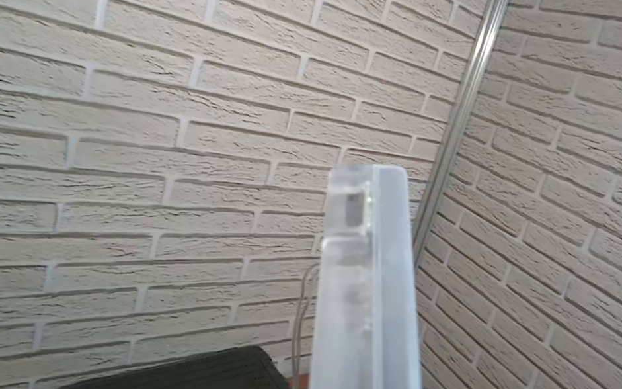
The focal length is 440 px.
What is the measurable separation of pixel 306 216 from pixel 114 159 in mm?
351

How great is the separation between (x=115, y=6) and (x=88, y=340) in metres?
0.490

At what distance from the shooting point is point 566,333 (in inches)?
30.30

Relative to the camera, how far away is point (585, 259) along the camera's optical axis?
0.740m

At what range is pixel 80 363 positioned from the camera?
31.34 inches

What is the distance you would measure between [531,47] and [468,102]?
169 millimetres

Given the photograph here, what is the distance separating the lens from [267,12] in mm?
692

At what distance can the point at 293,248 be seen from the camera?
0.907m

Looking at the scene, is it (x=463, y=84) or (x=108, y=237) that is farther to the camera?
(x=463, y=84)

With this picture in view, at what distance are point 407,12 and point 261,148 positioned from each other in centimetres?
36.5

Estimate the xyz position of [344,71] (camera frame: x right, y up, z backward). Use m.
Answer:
(0.065, 0.211, -0.798)

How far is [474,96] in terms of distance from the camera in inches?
36.97

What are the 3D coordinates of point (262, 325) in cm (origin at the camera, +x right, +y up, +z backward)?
(-9.0, -24.3, -94.5)

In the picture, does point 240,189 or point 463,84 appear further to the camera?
point 463,84

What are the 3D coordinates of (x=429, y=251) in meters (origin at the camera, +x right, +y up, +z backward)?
(0.286, -0.123, -1.043)

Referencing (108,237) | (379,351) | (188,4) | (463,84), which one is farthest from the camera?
(463,84)

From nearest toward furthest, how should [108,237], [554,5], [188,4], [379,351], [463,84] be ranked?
[379,351] → [188,4] → [108,237] → [554,5] → [463,84]

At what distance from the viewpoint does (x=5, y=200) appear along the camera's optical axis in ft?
2.169

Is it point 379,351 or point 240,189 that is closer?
point 379,351

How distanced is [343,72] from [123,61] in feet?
1.162

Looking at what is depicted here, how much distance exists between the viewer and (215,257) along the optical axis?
0.833m

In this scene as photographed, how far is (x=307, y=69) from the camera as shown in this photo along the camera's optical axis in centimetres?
76.1

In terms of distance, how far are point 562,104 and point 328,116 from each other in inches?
17.50
